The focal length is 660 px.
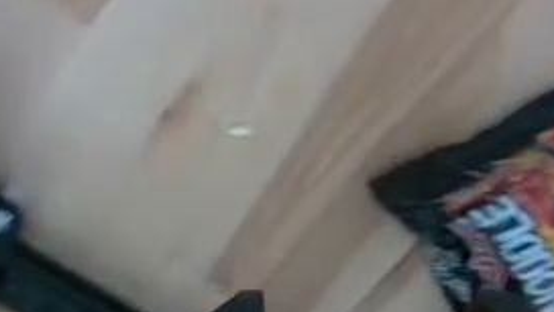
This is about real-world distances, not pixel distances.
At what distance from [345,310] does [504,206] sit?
4.01 inches

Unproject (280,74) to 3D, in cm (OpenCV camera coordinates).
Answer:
(0.2, -3.5, 29.0)

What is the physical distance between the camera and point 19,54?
10.82 inches

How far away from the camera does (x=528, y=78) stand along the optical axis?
0.997 ft

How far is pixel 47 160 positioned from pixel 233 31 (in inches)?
3.84

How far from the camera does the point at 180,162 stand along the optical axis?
0.977 feet

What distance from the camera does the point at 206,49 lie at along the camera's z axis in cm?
28.3

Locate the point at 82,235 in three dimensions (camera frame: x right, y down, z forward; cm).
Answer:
(-8.9, 3.7, 30.3)

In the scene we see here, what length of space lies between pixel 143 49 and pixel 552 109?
0.176 meters

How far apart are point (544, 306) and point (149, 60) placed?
0.207m

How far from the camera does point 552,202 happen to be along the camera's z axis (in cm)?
27.8

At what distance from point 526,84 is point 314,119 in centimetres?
10.1

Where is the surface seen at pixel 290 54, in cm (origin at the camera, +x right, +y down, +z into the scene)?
(0.6, -4.3, 28.7)

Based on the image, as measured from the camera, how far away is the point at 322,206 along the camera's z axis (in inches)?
12.35

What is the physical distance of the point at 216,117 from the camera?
0.962ft

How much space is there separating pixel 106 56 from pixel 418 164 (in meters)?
0.142

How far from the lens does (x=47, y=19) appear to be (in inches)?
10.69

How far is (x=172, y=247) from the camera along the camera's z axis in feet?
1.022
